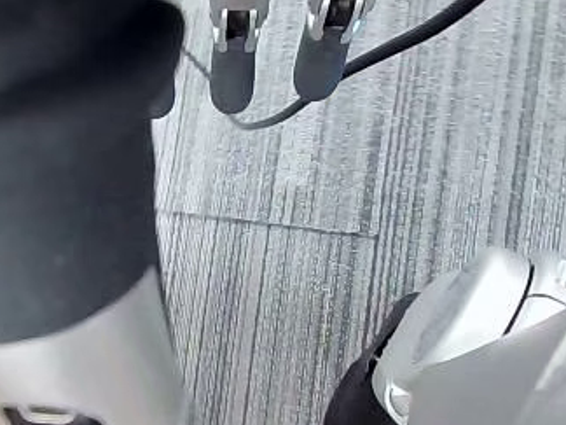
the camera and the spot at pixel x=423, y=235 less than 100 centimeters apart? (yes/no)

yes

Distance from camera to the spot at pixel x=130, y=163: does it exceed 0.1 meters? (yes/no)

no

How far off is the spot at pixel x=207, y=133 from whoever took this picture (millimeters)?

641 millimeters

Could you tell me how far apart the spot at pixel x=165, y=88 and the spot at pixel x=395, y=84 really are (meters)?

0.577 meters

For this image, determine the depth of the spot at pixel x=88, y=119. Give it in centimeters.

5.8 centimeters

